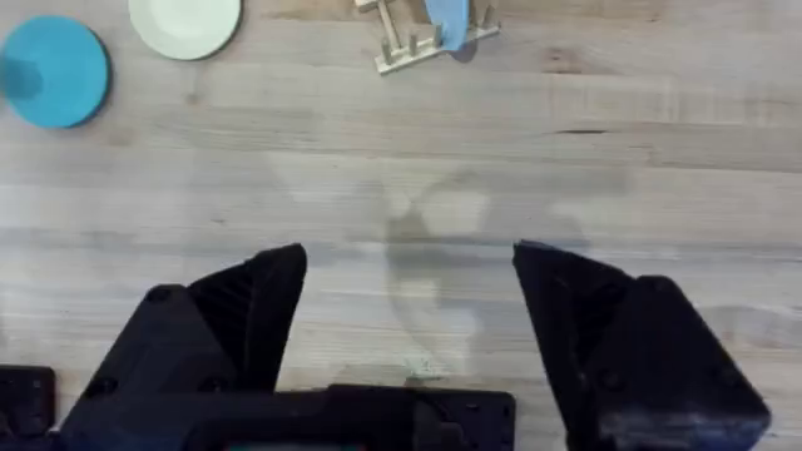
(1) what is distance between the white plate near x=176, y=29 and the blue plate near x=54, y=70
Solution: 13.6 centimetres
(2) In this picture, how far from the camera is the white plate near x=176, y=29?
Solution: 47.0 centimetres
